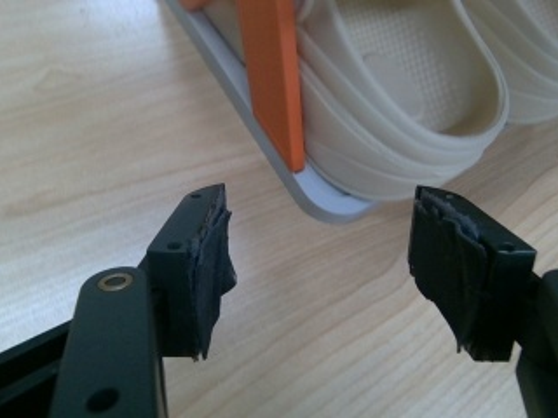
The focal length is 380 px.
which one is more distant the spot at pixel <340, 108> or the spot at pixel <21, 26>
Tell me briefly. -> My answer is the spot at pixel <21, 26>.
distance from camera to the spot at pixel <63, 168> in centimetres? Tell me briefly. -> Roughly 16.6 cm.
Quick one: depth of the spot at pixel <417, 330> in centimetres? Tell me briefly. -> That's 17.8 cm.
